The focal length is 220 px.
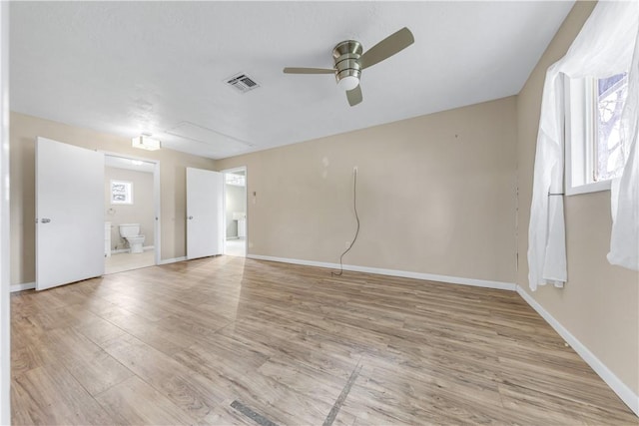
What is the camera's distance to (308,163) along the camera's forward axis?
13.8ft

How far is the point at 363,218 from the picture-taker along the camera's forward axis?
3.64 m

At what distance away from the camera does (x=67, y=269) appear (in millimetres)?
3045

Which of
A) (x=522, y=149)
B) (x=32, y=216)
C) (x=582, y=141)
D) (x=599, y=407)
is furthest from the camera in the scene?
(x=32, y=216)

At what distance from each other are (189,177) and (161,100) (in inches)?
92.6

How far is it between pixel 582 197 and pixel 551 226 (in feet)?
0.96

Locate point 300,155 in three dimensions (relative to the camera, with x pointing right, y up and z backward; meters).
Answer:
(-0.37, 1.11, -4.30)

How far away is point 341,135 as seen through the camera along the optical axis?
3877 millimetres

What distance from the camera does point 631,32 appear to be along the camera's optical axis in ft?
3.75

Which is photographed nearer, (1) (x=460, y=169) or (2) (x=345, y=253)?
(1) (x=460, y=169)

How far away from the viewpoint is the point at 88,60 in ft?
6.40

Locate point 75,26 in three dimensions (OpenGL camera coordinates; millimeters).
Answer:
(-1769, 1353, -1619)

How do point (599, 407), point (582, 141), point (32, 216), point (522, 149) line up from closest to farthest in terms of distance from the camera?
point (599, 407)
point (582, 141)
point (522, 149)
point (32, 216)

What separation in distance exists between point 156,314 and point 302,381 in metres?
1.68

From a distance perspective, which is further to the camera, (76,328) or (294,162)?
(294,162)

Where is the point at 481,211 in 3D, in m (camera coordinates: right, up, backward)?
(2.08, 0.03, -2.87)

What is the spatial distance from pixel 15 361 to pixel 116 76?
2404 millimetres

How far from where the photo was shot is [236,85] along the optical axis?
93.7 inches

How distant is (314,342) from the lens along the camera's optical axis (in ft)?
5.48

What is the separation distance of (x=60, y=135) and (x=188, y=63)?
2823mm

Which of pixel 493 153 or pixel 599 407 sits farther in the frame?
pixel 493 153

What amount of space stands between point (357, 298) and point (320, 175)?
2.30 meters

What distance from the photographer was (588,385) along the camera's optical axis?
1252mm
